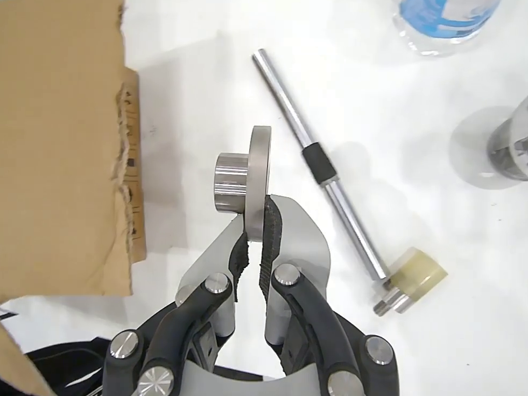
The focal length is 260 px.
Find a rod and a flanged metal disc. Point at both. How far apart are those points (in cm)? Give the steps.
Rod: pixel (307, 150), depth ≈ 22.2 cm
Flanged metal disc: pixel (258, 170), depth ≈ 11.7 cm
Offset across the image ≈ 5.3 cm
Depth offset = 22.2 - 11.7 = 10.5 cm
Total distance = √(offset across the image² + depth offset²) = √(5.3² + 10.5²) = 11.8 cm
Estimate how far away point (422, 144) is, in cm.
19.7
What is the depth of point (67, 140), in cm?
18.1
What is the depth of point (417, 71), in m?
0.19
